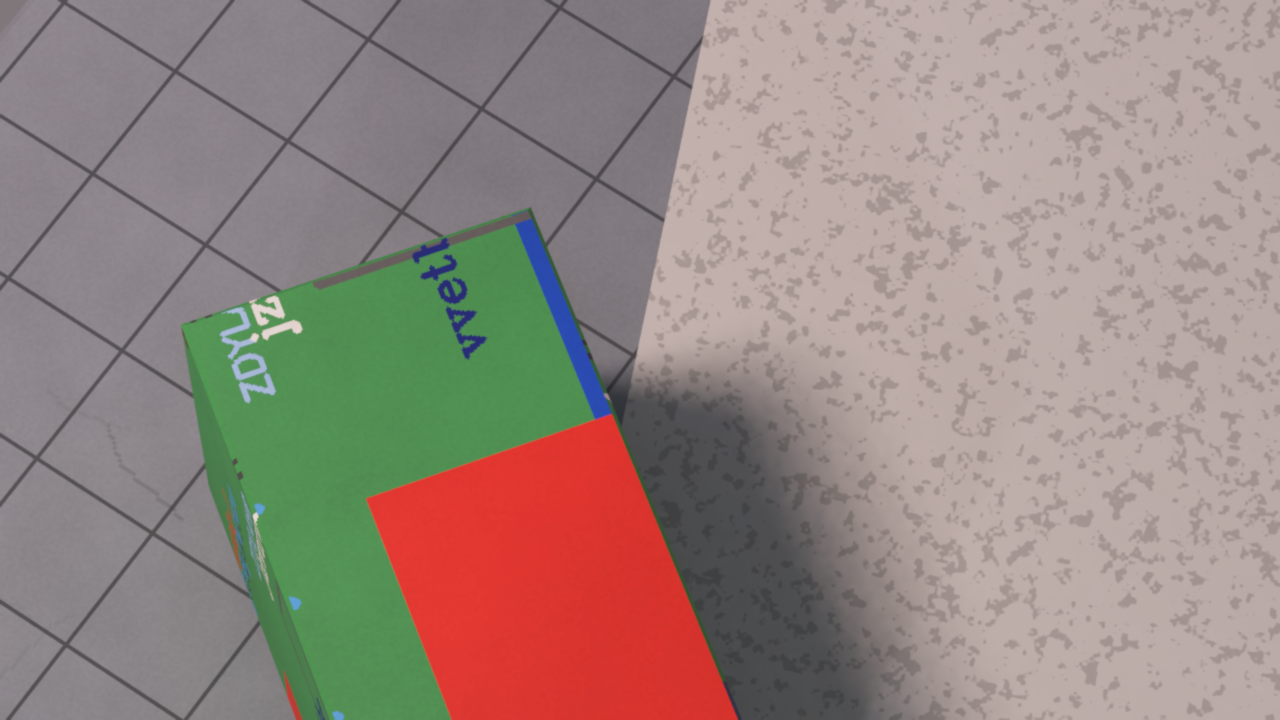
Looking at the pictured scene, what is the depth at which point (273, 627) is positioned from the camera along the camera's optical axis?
0.912 metres

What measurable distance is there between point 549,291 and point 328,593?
2.74 inches

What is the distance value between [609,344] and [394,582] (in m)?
0.117

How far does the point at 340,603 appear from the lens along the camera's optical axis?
0.864m

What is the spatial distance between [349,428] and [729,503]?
4.12 inches

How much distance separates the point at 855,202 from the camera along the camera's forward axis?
0.982 meters

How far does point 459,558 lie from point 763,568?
9.9 centimetres

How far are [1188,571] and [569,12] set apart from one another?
169mm

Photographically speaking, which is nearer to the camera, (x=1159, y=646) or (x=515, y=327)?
(x=515, y=327)

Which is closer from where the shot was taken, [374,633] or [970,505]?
[374,633]

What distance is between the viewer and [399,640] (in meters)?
0.861

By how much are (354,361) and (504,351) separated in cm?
2.7

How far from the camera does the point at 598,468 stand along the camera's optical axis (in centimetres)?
87.5

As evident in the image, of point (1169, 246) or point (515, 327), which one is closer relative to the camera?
point (515, 327)

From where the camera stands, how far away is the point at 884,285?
0.975 m

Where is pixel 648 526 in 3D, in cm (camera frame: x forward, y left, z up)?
(87.0, -0.1, -2.9)

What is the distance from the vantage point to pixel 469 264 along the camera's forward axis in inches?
35.07

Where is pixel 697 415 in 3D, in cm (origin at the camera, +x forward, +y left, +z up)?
(96.3, -1.1, -1.1)

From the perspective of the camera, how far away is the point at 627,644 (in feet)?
2.826

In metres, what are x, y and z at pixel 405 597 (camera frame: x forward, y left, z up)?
(0.864, 0.041, -0.041)

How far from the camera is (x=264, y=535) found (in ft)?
2.851
